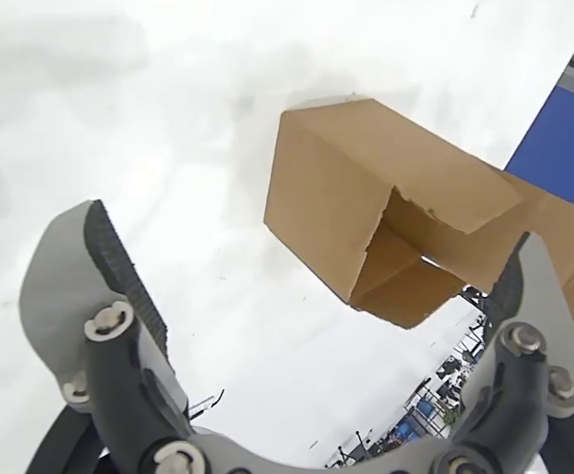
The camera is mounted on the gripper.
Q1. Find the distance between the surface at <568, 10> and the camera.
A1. 14.1 inches

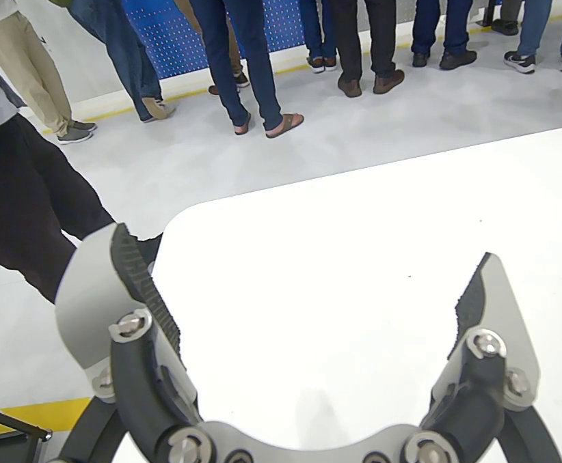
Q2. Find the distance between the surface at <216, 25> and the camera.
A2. 64.4 inches

